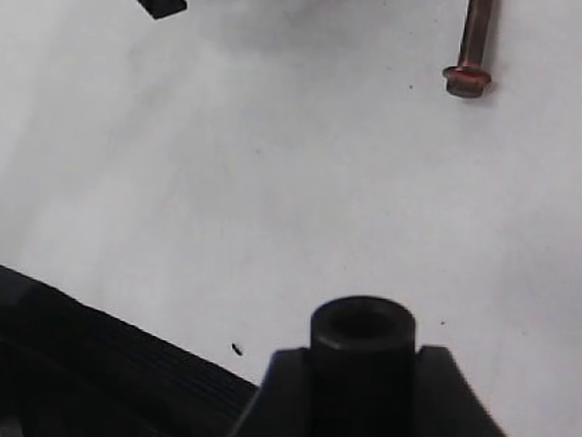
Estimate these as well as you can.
[request] Say whether the surface at <44, 132> is located less than 20 cm from the camera that shot this.
[reply] No
[request] What's the camera depth reading for the surface at <449, 100>? Roughly is fine.
[reply] The range from the camera to the surface at <449, 100> is 29 cm.
[request] Guess how far the black sleeve located at <364, 364> is from the lens. Roughly is fine.
[reply] The distance between the lens and the black sleeve located at <364, 364> is 10 cm.
[request] Please compute the straight-line distance between the surface at <260, 40> and the black sleeve located at <364, 364>. Roughly is fine.
[reply] The distance of the surface at <260, 40> from the black sleeve located at <364, 364> is about 29 cm.
[request] the depth at the surface at <147, 374>? Roughly is fine.
[reply] The camera sees the surface at <147, 374> at a depth of 41 cm.
[request] Which is at a greater distance from the camera, the surface at <260, 40> or the surface at <4, 340>?
[reply] Of the surface at <260, 40> and the surface at <4, 340>, the more remote from the camera is the surface at <4, 340>.
[request] Which is the far one, the surface at <397, 43> or the surface at <257, 404>?
[reply] Comparing the surface at <257, 404> and the surface at <397, 43>, the more distant object is the surface at <397, 43>.
[request] Estimate the distance that separates the surface at <449, 100> and the surface at <257, 404>. Roughly is fine.
[reply] In the real scene, the surface at <449, 100> and the surface at <257, 404> are separated by 22 cm, point to point.
